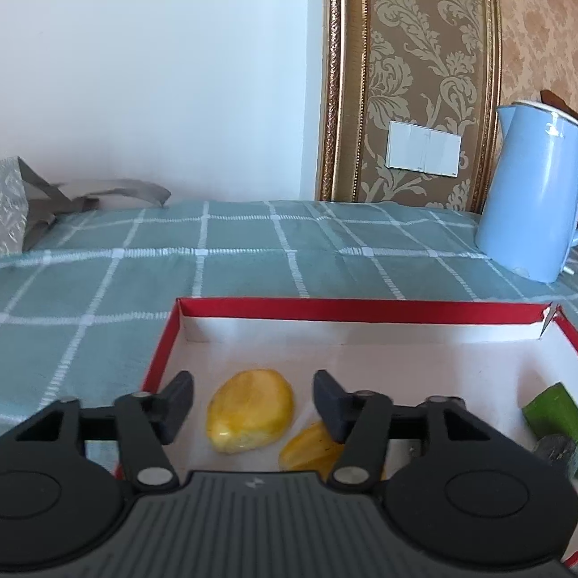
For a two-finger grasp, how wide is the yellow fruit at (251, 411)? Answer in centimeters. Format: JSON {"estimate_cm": 4.4}
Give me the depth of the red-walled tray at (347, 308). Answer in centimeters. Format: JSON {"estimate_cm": 21.3}
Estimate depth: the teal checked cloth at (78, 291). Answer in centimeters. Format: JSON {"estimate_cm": 27.6}
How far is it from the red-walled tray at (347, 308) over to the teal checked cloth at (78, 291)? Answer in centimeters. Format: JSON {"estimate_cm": 23.0}
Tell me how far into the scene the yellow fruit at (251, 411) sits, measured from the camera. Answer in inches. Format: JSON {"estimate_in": 5.9}
